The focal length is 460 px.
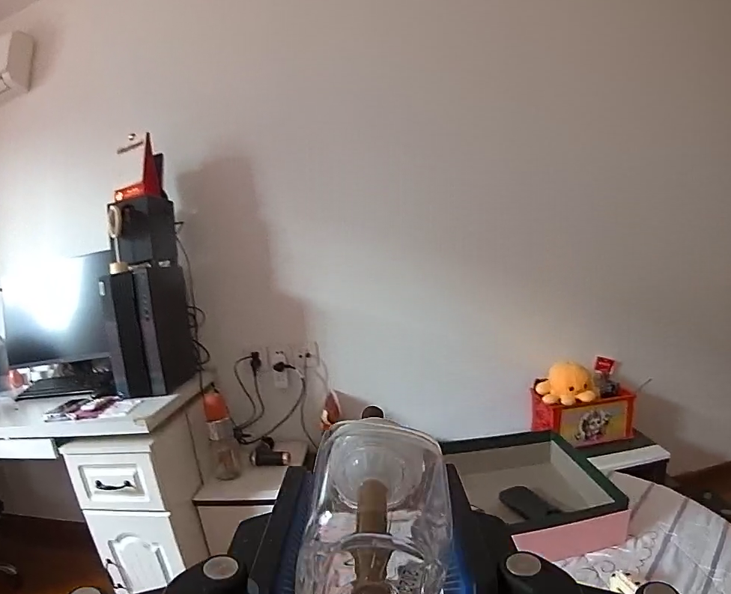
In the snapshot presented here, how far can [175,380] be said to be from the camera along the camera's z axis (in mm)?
1261

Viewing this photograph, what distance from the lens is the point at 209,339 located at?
1511 millimetres

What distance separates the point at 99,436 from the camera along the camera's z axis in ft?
3.259

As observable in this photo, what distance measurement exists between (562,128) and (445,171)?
48.7 centimetres

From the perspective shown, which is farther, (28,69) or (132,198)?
(28,69)

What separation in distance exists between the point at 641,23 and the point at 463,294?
1.483 meters

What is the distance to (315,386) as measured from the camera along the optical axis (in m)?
1.511

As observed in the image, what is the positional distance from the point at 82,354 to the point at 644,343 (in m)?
2.033

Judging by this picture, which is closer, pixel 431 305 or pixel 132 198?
pixel 132 198

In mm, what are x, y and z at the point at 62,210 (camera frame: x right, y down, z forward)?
(-1167, -375, 1498)

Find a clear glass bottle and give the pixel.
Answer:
[377, 532]

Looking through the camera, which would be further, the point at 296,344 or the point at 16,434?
the point at 296,344

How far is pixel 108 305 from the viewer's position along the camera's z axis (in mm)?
1153

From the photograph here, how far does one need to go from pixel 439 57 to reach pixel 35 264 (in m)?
1.717

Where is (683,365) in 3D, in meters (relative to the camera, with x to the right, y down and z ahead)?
(1.273, 0.228, 1.514)

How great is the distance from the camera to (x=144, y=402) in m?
1.131

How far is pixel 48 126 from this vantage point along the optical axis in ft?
4.874

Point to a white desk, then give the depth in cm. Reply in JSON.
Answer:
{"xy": [35, 425], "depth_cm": 99.6}

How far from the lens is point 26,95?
1479 millimetres
